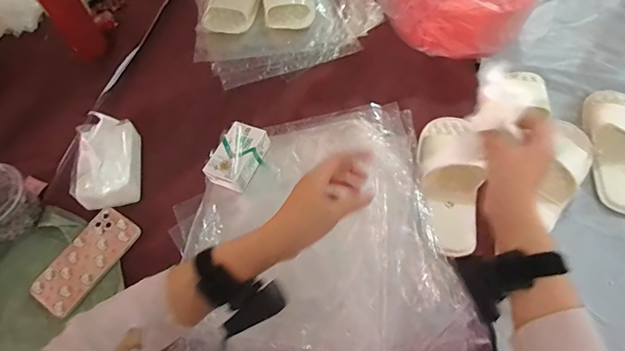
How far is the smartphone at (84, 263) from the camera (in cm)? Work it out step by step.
Edge pixels: (126, 217), (44, 307)
Real size across the view ≈ 18.9 cm
Size in the image = √((126 − 44)² + (307 − 217)²) = 122 px
Focal length ≈ 380 px
Depth = focal length × real size ÷ size in the image = 380 × 18.9 ÷ 122 = 58.9 cm
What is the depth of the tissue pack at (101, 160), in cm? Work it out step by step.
Edge pixels: (98, 112), (98, 209)
Real size across the view ≈ 15.7 cm
Size in the image = 209 − 112 = 97 px
Depth = focal length × real size ÷ size in the image = 380 × 15.7 ÷ 97 = 61.5 cm
